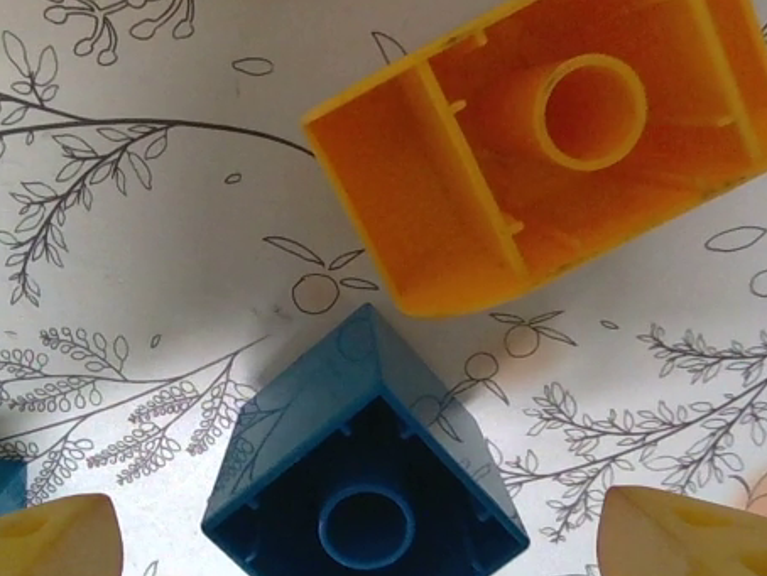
If the arm picks up the orange lego at pixel (609, 100) and sets it down on the blue lego at pixel (338, 527), is its sideways motion in the image leftward?
a) yes
b) no
-> a) yes
To make the orange lego at pixel (609, 100)'s bounding box enclose the blue lego at pixel (338, 527) as well, do you extend it on the left or right side?
a) right
b) left
-> b) left
